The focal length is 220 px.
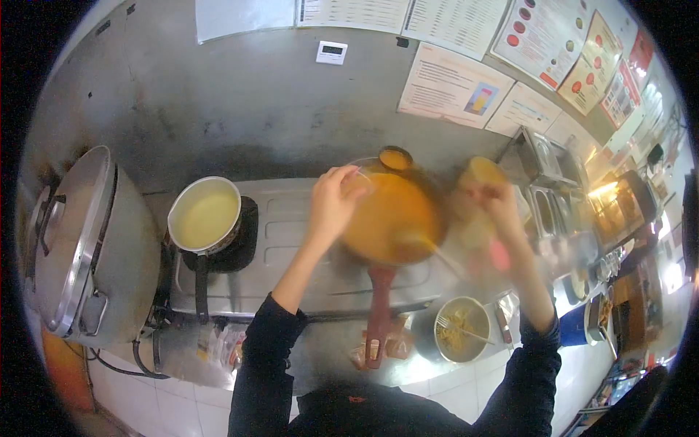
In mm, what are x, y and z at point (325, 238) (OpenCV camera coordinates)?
(-44, 18, 302)

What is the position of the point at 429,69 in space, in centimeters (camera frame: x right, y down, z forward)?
(16.9, -36.9, 41.9)

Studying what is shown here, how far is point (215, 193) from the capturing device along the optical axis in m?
0.499

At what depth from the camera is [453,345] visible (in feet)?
1.778

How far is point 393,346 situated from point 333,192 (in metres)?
0.454

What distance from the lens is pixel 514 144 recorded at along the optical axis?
2.103ft

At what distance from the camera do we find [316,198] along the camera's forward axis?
1.005ft

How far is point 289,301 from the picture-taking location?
0.983 ft

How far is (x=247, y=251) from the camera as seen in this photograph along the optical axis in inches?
19.06

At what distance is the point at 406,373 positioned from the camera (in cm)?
52.2

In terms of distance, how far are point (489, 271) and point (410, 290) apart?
345 millimetres

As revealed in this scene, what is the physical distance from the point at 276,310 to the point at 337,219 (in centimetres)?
16.9

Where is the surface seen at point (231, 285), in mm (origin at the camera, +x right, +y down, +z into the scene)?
(-297, 141, 452)

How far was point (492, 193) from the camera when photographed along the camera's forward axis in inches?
12.19

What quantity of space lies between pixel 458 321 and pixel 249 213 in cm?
66.3

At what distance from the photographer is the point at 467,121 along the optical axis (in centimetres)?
55.9
